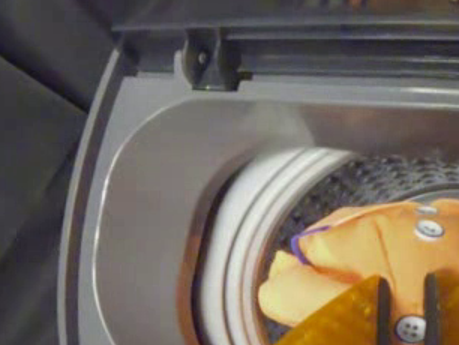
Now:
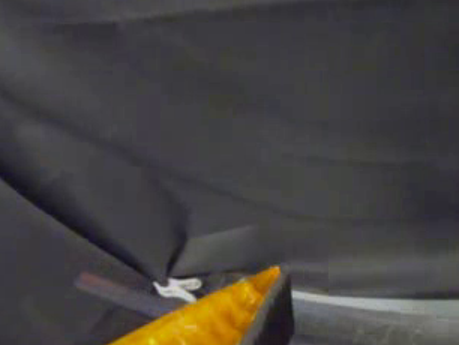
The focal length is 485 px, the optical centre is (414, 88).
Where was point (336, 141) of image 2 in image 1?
out of view
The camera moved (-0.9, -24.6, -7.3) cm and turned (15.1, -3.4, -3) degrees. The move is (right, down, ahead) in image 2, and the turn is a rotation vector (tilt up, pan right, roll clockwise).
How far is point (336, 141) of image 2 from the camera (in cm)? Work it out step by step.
In image 1: out of view, so can't triangulate
Depth by eye ≈ 56.4 cm
